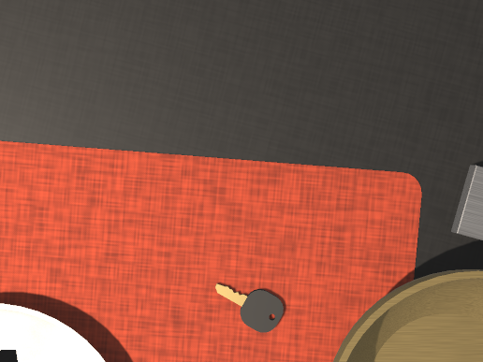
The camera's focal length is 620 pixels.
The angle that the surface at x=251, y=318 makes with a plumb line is 90°.
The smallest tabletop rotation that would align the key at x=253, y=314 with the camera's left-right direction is 30°.
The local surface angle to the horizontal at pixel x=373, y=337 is 36°.
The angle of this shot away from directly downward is 5°.
